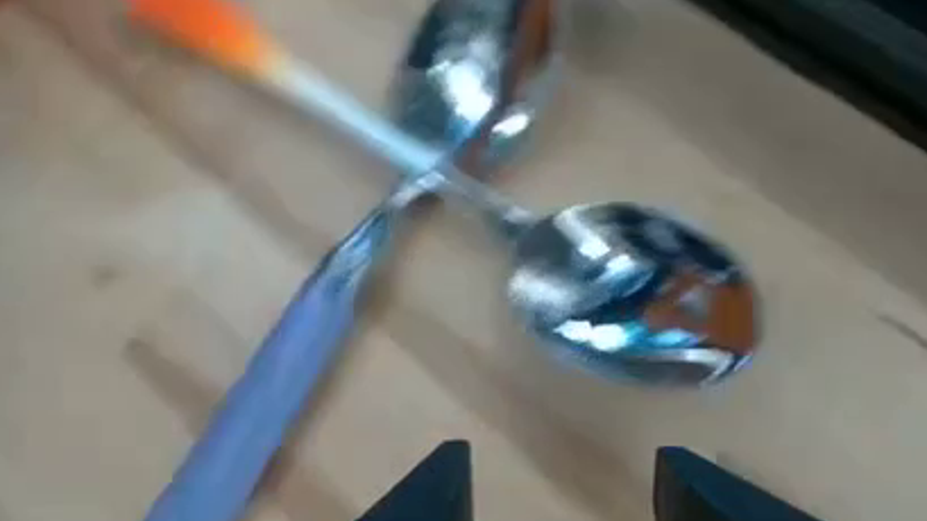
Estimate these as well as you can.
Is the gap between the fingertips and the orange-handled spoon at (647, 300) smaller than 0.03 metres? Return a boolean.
false
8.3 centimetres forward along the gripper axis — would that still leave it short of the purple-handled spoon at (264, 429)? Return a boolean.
false
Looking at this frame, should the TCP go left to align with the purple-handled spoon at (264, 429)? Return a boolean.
true
